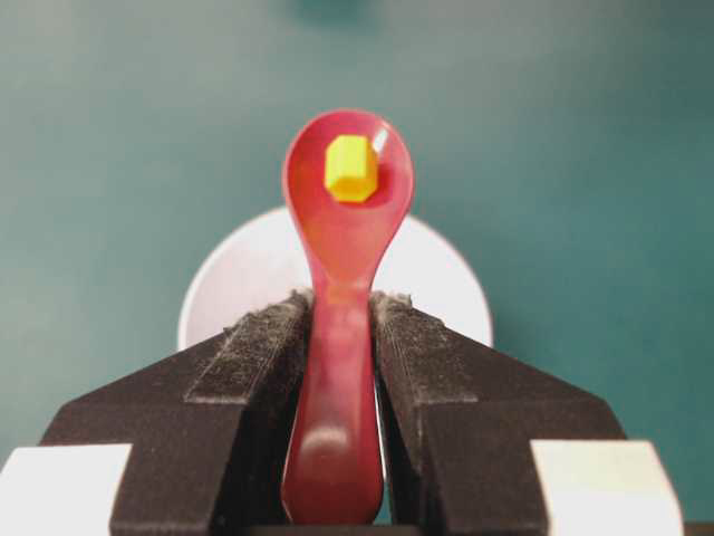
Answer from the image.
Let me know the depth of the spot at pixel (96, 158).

48 centimetres

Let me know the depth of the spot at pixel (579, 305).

44 centimetres

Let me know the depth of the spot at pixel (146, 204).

46 centimetres

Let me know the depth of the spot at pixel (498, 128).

50 centimetres

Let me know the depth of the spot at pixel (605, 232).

47 centimetres

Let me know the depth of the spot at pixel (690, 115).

52 centimetres

